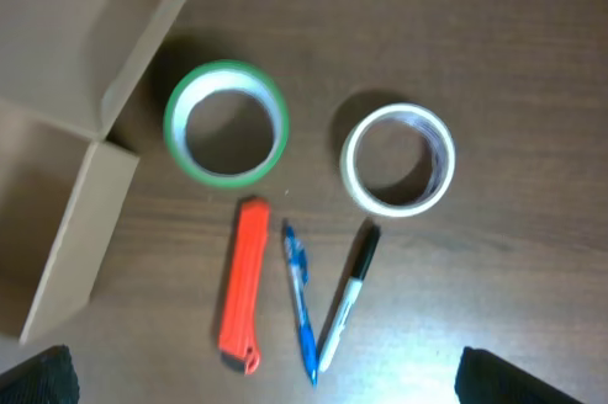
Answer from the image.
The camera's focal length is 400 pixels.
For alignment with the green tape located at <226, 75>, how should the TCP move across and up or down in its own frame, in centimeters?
left 3.5 centimeters, up 4.6 centimeters
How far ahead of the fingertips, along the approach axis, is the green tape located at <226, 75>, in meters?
0.245 meters
